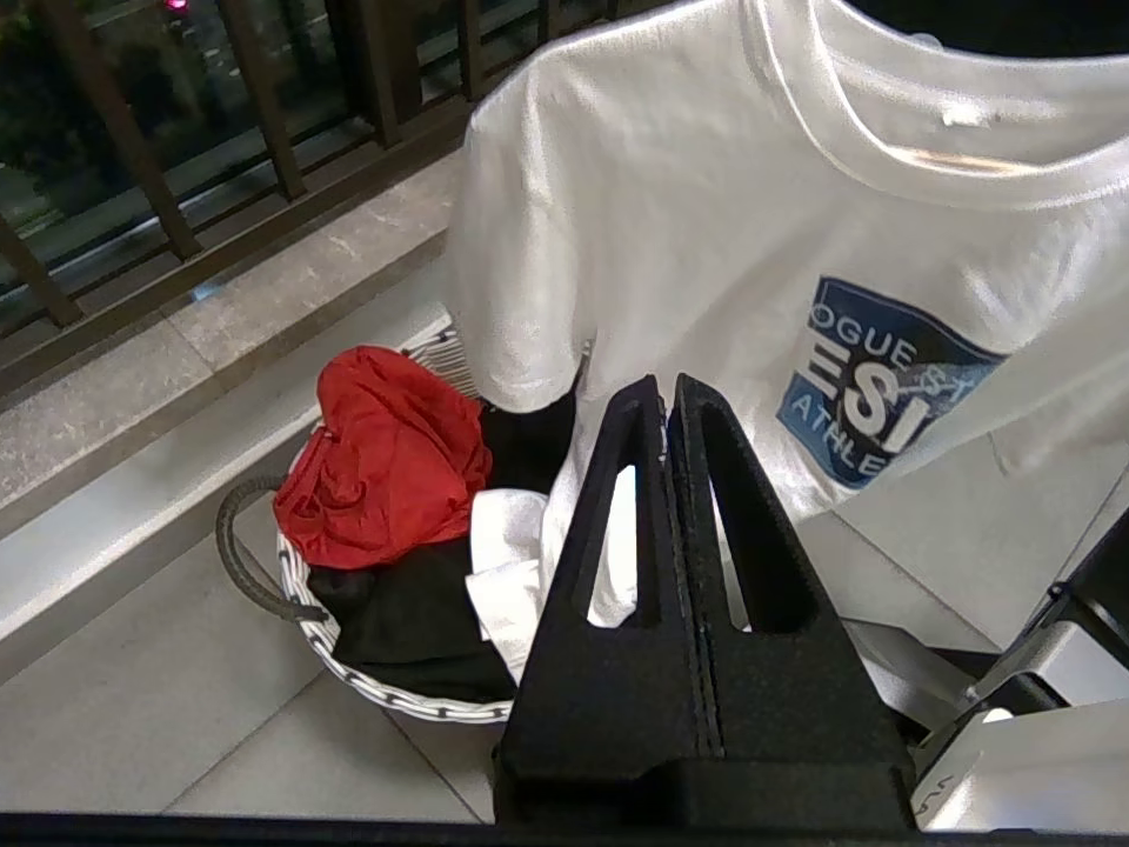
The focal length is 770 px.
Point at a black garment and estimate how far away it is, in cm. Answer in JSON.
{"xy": [411, 642], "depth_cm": 70.8}
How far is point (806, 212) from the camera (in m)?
0.430
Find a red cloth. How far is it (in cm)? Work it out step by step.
Pixel: (385, 484)
Edges: (352, 569), (425, 369)
Apparent size = √((425 - 352)² + (569 - 369)²) = 213 px
Physical size ≈ 19.0 cm
Distance = focal length × physical size / apparent size = 770 × 19.0 / 213 = 68.7 cm
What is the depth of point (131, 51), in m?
0.763
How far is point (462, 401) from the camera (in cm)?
72.7
